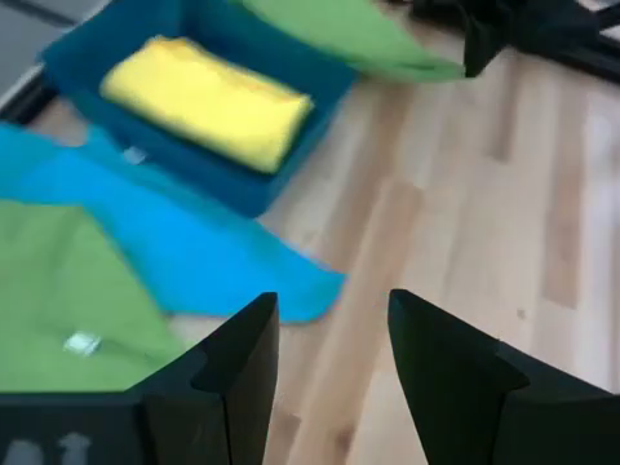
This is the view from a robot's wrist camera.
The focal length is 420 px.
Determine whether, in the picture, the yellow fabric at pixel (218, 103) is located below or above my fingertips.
The yellow fabric at pixel (218, 103) appears above the fingertips in the picture.
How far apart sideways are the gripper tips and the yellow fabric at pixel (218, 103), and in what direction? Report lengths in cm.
Compared with the fingertips, the yellow fabric at pixel (218, 103) sits off to the side by 8.8 centimetres left.
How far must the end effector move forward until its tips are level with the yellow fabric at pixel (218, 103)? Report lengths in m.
Depth-wise, along the approach, the yellow fabric at pixel (218, 103) lies in front of the fingers by 0.356 metres.
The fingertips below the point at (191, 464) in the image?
No.
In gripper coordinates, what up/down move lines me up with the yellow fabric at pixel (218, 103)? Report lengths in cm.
In the tool frame, the vertical correction needed to align with the yellow fabric at pixel (218, 103) is 3.7 centimetres up.
